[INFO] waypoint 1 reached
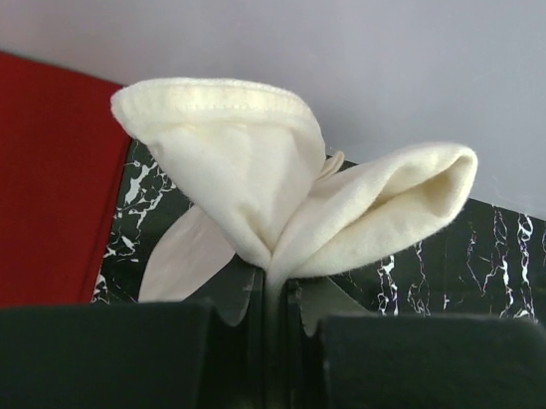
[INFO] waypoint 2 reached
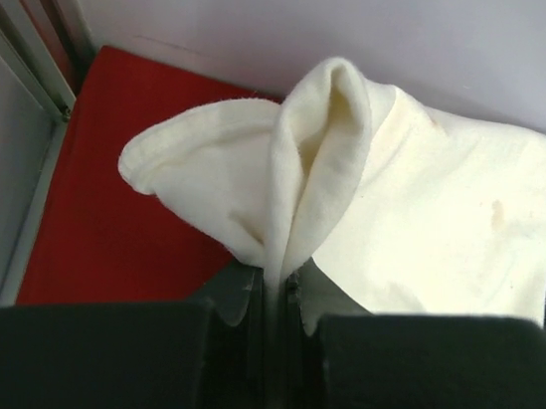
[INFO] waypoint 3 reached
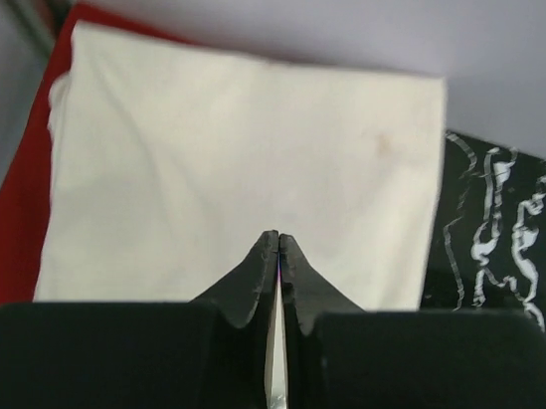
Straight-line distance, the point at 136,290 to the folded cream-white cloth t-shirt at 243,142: 11 centimetres.
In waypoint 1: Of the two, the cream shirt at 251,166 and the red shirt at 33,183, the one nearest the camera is the cream shirt.
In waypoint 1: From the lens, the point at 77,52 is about 31 centimetres away.
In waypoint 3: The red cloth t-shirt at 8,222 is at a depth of 24 centimetres.
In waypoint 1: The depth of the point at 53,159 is 32 centimetres.
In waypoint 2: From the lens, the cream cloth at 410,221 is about 21 centimetres away.
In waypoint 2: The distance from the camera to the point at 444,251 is 22 centimetres.
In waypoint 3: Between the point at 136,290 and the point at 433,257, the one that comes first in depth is the point at 136,290.
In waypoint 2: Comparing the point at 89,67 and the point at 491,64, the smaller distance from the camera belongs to the point at 491,64.
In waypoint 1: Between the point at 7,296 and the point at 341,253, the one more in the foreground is the point at 341,253.
